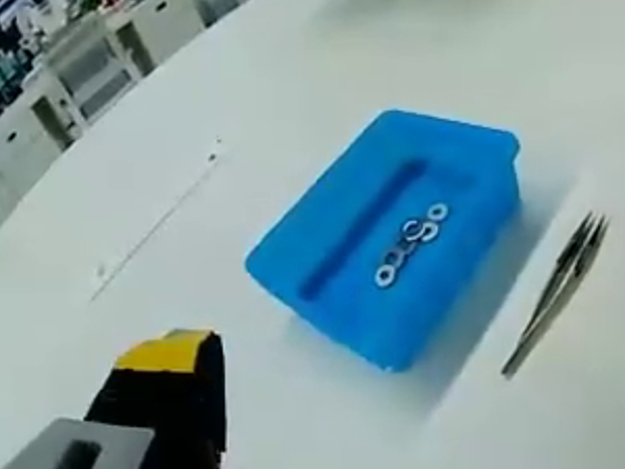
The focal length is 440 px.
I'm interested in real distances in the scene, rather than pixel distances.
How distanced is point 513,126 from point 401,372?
0.733ft

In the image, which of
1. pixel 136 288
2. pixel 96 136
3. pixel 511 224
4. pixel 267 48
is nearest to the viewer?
pixel 511 224

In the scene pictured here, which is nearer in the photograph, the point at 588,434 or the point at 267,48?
the point at 588,434

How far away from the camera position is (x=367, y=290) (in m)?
0.30

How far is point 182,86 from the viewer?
0.79m

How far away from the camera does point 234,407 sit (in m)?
0.30

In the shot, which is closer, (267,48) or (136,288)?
(136,288)

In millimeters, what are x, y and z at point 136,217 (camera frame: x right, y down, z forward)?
(-227, -10, 533)

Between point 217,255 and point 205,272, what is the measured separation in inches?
0.79

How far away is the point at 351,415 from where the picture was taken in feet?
0.83

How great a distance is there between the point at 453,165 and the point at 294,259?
138mm

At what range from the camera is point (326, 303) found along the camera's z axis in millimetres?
312

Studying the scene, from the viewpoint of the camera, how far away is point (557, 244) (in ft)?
0.81

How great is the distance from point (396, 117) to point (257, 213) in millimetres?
165

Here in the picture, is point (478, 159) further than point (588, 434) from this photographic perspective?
Yes

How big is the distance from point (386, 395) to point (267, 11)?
2.901 ft

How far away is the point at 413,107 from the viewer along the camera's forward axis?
1.350ft

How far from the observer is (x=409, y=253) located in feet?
0.98

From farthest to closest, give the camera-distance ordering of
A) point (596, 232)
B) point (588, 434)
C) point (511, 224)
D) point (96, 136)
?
1. point (96, 136)
2. point (511, 224)
3. point (596, 232)
4. point (588, 434)

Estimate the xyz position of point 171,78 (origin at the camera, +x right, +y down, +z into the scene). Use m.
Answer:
(-0.318, -0.307, 0.872)

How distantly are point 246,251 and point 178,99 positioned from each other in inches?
18.74

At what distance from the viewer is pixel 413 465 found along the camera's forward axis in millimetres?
216

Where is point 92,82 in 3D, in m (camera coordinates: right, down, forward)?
(-1.344, -0.761, 2.243)
